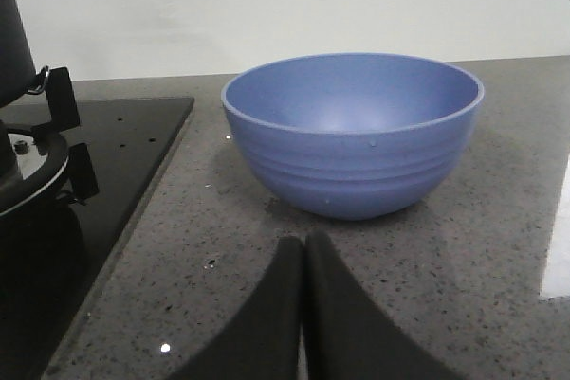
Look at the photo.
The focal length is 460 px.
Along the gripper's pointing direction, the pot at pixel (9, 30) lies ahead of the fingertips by 202 millimetres.
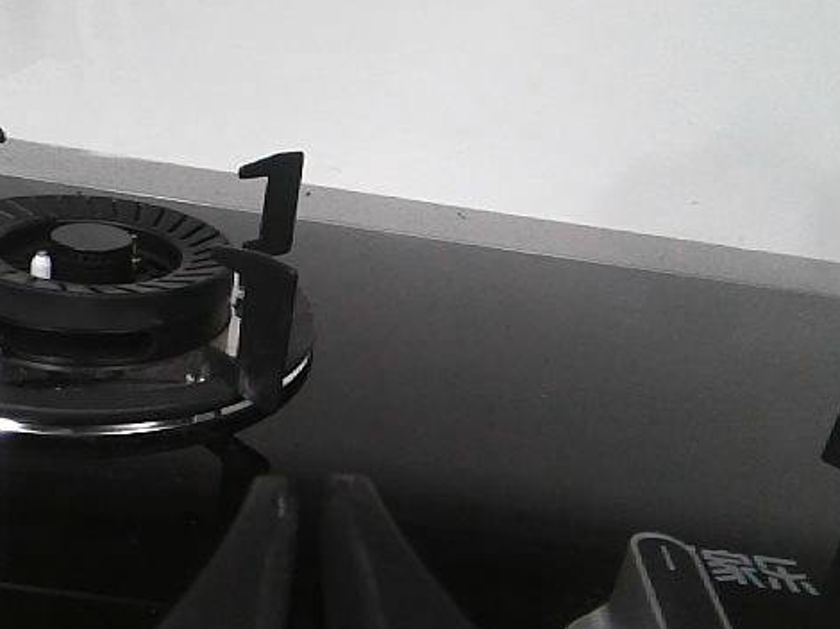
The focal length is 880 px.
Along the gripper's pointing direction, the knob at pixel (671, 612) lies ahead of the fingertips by 48 millimetres.
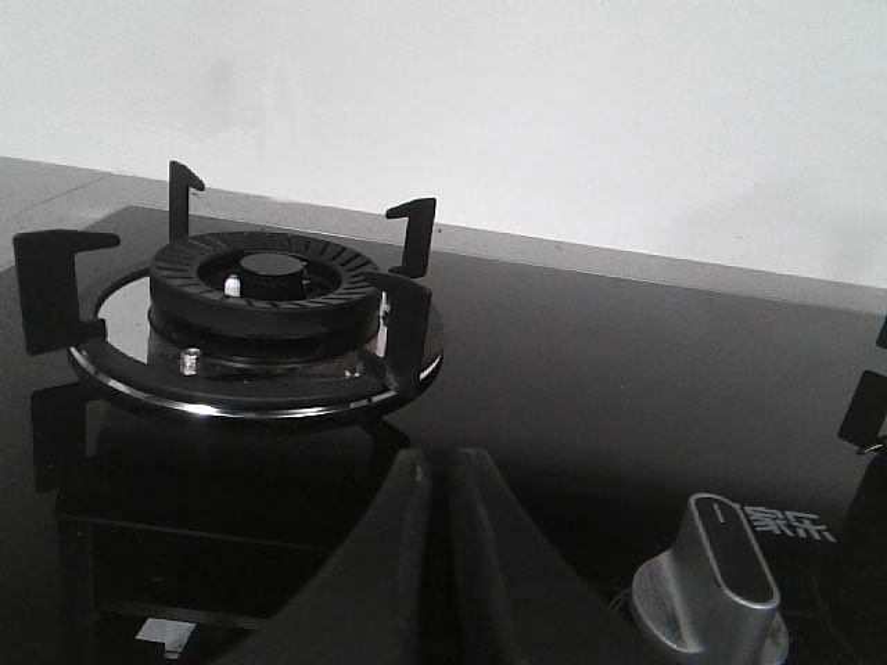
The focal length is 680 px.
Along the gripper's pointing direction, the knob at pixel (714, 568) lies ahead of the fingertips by 44 millimetres.
